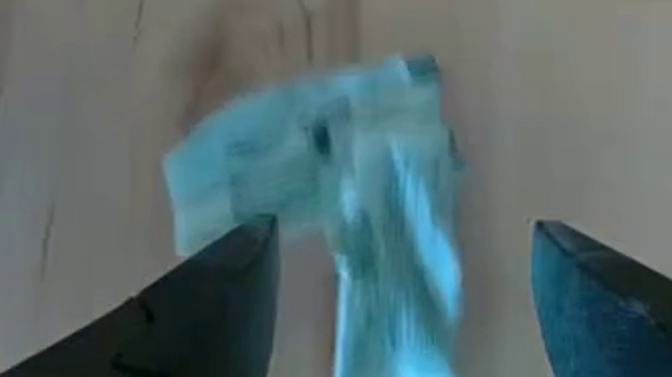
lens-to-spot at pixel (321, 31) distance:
14.7 cm
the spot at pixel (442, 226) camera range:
13.8 cm
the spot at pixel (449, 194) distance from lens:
14.0 cm
